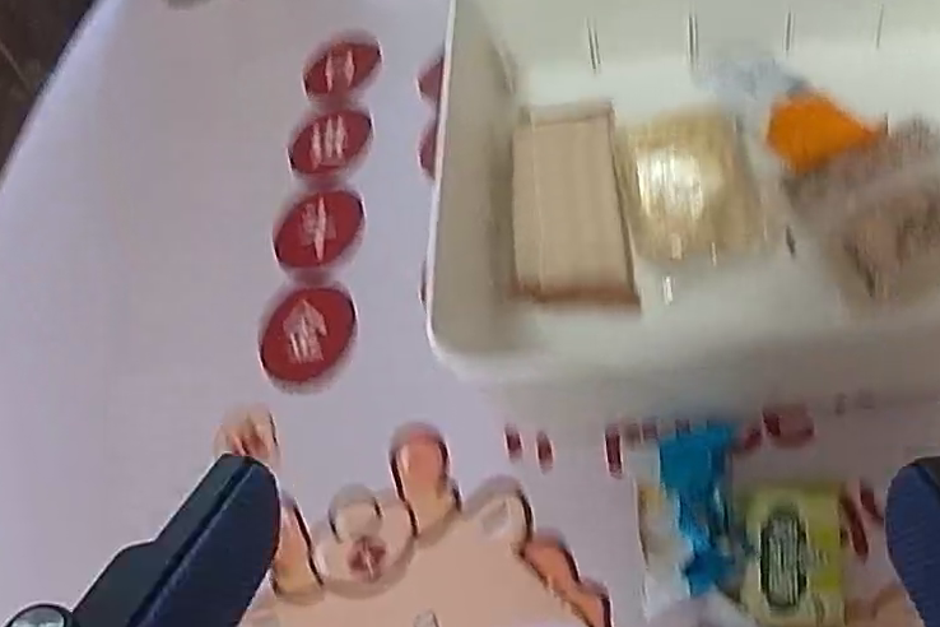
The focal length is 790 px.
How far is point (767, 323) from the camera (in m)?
0.359
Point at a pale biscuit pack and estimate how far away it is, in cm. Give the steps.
Location: (688, 190)
Opposite edges: (624, 200), (752, 174)
Apparent size = √((752 - 624)² + (200 - 174)²) = 131 px
Real size ≈ 6.4 cm
Depth = focal length · real size / apparent size = 790 · 6.4 / 131 = 38.6 cm
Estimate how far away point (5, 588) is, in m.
0.318
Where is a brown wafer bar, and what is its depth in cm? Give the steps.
Location: (573, 209)
Opposite edges: (511, 214), (623, 204)
Apparent size = √((623 - 511)² + (214 - 204)²) = 112 px
Real size ≈ 5.6 cm
Depth = focal length · real size / apparent size = 790 · 5.6 / 112 = 39.5 cm
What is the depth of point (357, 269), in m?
0.409
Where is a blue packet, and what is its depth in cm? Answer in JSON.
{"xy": [688, 509], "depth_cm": 29.1}
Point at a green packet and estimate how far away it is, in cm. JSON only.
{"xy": [790, 553], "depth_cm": 28.5}
